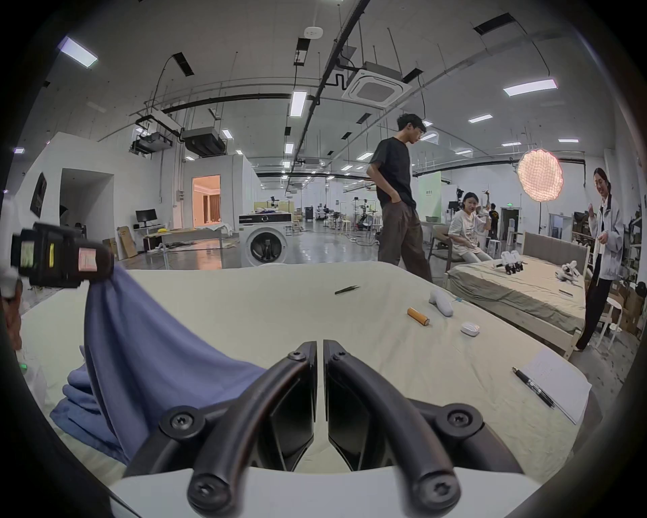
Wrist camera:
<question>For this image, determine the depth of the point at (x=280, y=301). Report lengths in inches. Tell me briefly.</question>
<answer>Measured from the camera, the point at (x=280, y=301) is 22.9 in away.</answer>
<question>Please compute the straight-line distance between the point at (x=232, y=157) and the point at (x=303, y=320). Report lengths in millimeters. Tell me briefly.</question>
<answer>distance from the point at (x=232, y=157) to the point at (x=303, y=320) is roughly 7209 mm</answer>
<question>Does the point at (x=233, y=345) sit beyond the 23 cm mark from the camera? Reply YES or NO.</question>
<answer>YES</answer>
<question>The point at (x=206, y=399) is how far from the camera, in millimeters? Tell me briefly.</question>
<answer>The camera is separated from the point at (x=206, y=399) by 212 mm.</answer>
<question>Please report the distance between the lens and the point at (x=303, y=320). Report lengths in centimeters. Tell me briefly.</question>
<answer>The distance from the camera to the point at (x=303, y=320) is 47.6 cm.</answer>
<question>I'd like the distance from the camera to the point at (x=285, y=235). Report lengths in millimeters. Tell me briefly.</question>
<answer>The range from the camera to the point at (x=285, y=235) is 2040 mm.</answer>
